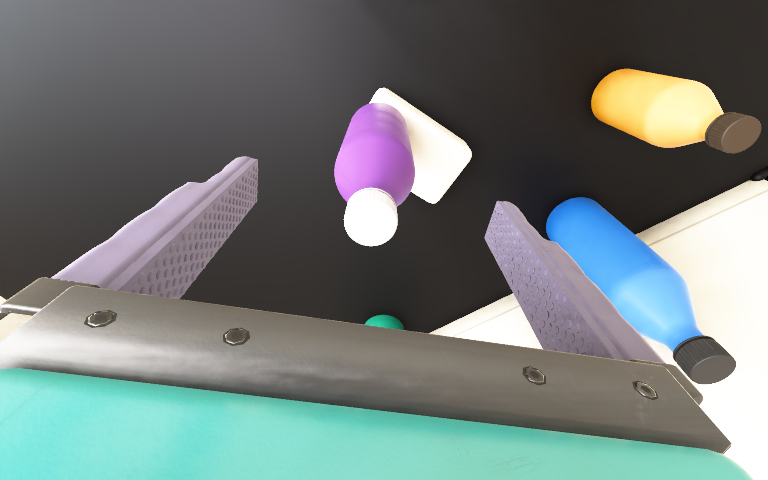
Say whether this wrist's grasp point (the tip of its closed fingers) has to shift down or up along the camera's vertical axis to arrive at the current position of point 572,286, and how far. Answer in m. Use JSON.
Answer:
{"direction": "down", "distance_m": 0.038}

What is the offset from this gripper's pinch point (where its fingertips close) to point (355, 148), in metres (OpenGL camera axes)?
(-0.017, 0.045, -0.066)

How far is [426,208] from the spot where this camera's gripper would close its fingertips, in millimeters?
315

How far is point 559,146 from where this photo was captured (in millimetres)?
471

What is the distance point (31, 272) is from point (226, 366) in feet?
2.36

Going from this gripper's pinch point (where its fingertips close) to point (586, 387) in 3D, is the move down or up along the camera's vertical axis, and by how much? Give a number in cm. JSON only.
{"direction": "down", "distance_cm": 5.1}

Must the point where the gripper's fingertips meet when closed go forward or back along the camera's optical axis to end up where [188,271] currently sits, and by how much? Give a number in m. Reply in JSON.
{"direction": "back", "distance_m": 0.078}

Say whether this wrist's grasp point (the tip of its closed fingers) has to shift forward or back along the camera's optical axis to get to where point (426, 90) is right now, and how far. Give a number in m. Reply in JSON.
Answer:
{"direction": "forward", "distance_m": 0.233}

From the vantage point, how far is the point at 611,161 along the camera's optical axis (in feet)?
1.58

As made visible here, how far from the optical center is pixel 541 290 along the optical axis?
14.5 centimetres

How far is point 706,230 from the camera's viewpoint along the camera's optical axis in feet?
1.55

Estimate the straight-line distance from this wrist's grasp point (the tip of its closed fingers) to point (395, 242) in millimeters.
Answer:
336

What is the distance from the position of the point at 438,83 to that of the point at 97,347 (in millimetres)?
437

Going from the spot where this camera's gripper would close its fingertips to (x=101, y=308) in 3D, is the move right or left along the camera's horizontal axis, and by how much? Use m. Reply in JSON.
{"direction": "left", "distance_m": 0.049}

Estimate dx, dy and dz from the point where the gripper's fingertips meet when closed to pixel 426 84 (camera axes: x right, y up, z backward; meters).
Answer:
(0.053, 0.158, -0.229)

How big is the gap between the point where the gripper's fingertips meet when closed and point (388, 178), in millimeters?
51

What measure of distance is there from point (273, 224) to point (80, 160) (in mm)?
253

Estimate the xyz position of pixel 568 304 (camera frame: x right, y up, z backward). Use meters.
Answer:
(0.062, -0.022, -0.127)

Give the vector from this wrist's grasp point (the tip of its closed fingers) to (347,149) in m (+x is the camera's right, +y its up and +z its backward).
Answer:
(-0.023, 0.045, -0.072)

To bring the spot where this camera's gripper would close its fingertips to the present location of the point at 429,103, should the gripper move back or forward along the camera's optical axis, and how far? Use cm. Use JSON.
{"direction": "forward", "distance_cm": 24.0}
